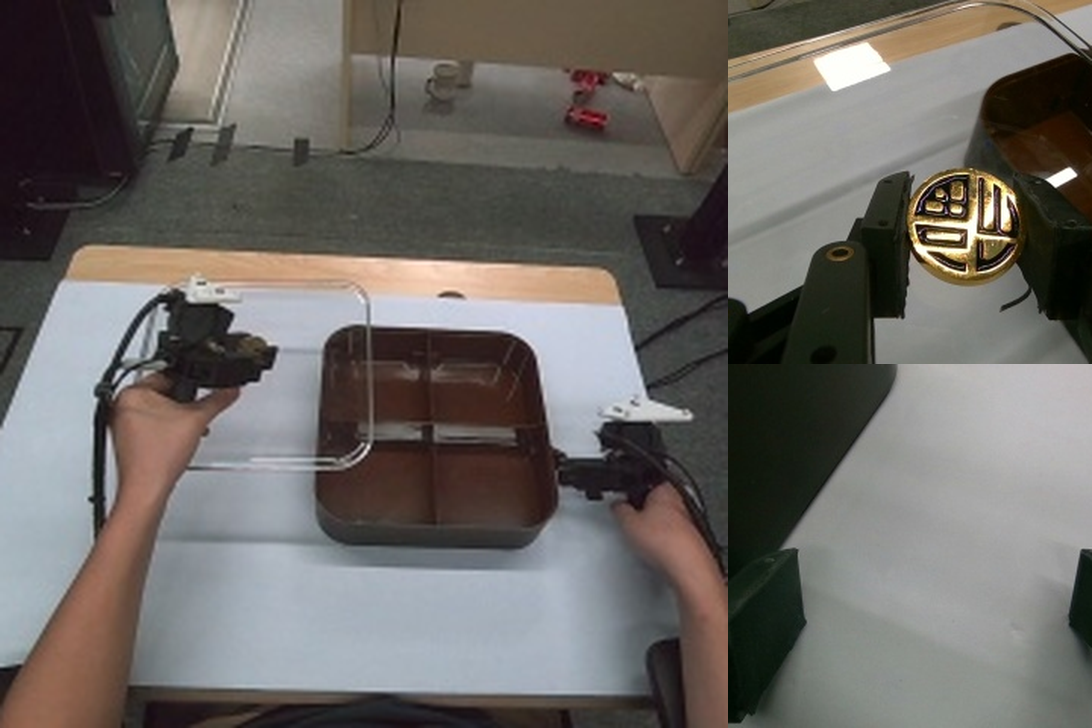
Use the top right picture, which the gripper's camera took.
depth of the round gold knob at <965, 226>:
3.5 in
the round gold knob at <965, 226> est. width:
1.2 in
